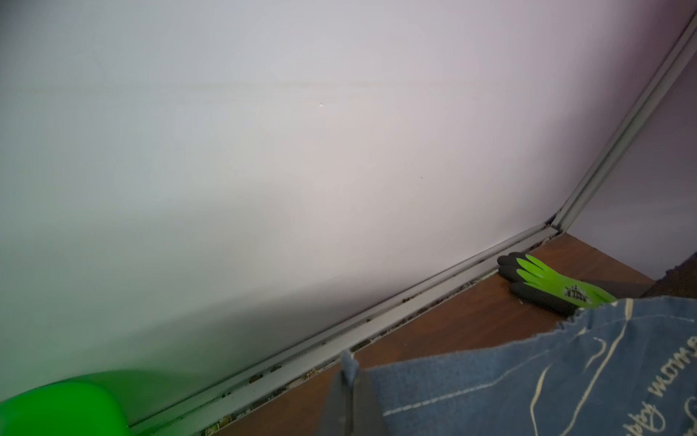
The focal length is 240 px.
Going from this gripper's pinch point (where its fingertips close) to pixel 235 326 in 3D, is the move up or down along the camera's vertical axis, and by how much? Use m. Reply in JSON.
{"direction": "down", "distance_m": 0.049}

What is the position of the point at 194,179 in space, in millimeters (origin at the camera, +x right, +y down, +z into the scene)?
(-98, -26, 157)

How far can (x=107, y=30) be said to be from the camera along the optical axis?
107mm

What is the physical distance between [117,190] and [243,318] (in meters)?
0.158

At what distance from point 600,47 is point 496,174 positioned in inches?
7.01

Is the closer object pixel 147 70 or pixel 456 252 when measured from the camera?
pixel 147 70

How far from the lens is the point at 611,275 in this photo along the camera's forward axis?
1.576 feet

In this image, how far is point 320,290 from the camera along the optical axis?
0.290 meters

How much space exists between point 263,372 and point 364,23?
1.108 ft

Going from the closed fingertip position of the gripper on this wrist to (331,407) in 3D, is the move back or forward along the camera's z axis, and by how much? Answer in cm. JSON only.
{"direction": "back", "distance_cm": 2.6}

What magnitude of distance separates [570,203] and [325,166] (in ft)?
2.249

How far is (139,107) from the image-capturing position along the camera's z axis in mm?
125

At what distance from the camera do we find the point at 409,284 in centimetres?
40.0

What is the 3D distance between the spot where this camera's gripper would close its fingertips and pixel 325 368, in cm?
22.7

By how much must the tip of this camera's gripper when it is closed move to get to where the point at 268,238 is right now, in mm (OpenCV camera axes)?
(-69, -38, 116)

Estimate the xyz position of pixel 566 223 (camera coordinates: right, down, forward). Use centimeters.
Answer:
(53.6, 0.1, 59.6)

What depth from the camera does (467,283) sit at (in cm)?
40.9

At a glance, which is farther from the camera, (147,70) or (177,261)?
(177,261)

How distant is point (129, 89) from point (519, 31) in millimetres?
304

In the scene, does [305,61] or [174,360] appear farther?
[174,360]

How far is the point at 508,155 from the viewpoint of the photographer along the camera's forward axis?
13.31 inches

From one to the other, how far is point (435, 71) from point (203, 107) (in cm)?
17.6

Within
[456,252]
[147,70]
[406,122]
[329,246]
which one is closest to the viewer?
[147,70]

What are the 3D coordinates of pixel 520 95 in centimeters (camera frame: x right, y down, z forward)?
(19.7, -13.5, 27.8)

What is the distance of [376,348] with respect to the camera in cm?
31.1

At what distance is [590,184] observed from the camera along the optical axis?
0.562 m

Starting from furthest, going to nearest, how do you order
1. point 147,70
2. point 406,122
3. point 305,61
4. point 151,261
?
point 406,122
point 151,261
point 305,61
point 147,70
